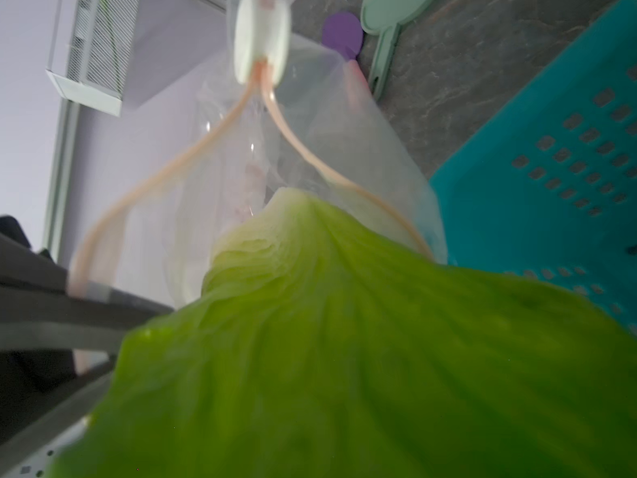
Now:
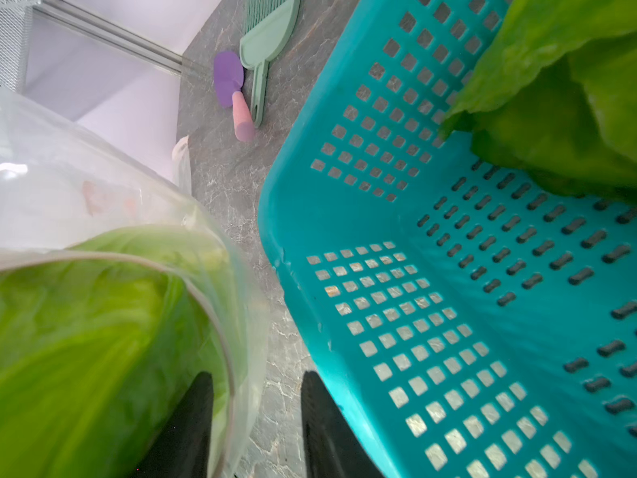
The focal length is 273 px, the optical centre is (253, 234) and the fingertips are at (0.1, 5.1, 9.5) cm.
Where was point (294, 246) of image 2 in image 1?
[465, 254]
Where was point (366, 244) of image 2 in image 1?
[553, 265]
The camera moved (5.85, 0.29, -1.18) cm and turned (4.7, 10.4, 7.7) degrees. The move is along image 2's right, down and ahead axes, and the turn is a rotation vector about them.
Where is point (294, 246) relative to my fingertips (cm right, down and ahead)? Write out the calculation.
Same point in image 1: (465, 254)
Lens distortion: small
With the camera's turn undone = (465, 254) rotated by (-4.7, -10.4, -7.7) degrees = (398, 251)
Shift in x = 398 - 294 = 104 px
Pixels from centre = 398 - 253 = 145 px
Depth = (focal length × move right - pixels from centre × move ahead) / shift = (273 × 5.85 - 145 × (-1.18)) / 104 = (1597.05 - (-171.1)) / 104 = 1768.15 / 104 = 17.0 cm
Right of the camera = (x - centre x) × depth / focal length = (294 - 253) × 17.0 / 273 = 2.6 cm
Down from the camera = (y - centre y) × depth / focal length = (246 - 234) × 17.0 / 273 = 0.7 cm
From the fingertips = (right, down, depth) - fingertips = (2.6, 0.7, 17.0) - (0.1, 5.1, 9.5) = (2.5, -4.4, 7.5) cm
Between the fingers? no
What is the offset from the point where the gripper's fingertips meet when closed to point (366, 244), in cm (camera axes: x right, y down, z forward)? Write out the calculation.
Same point in image 1: (553, 265)
Lens distortion: small
With the camera's turn undone = (553, 265) rotated by (-4.7, -10.4, -7.7) degrees = (465, 250)
Shift in x = 465 - 366 = 99 px
Pixels from centre = 465 - 253 = 212 px
Depth = (focal length × move right - pixels from centre × move ahead) / shift = (273 × 5.85 - 212 × (-1.18)) / 99 = (1597.05 - (-250.16)) / 99 = 1847.21 / 99 = 18.7 cm
Right of the camera = (x - centre x) × depth / focal length = (366 - 253) × 18.7 / 273 = 7.7 cm
Down from the camera = (y - centre y) × depth / focal length = (244 - 234) × 18.7 / 273 = 0.7 cm
From the fingertips = (right, down, depth) - fingertips = (7.7, 0.7, 18.7) - (0.1, 5.1, 9.5) = (7.6, -4.4, 9.2) cm
Between the fingers? no
